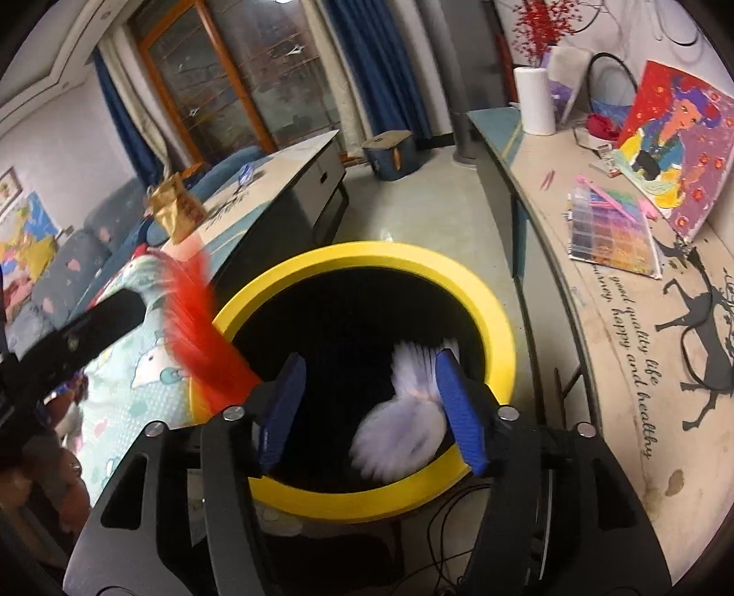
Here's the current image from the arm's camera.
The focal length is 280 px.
Of the point at <241, 317> and the point at <520, 217>, nearest the camera position is the point at <241, 317>.
Of the point at <500, 198> and the point at <142, 344>, the one nearer the lens is the point at <142, 344>.
The z-distance from the camera to the point at <148, 166> is seventy-four inches.
Between the point at <152, 127> and the point at <423, 74>, the nearer to the camera turns out to be the point at <423, 74>.
The segment joining the point at <500, 198> and the point at <152, 127> has a length of one hundred sixteen inches.
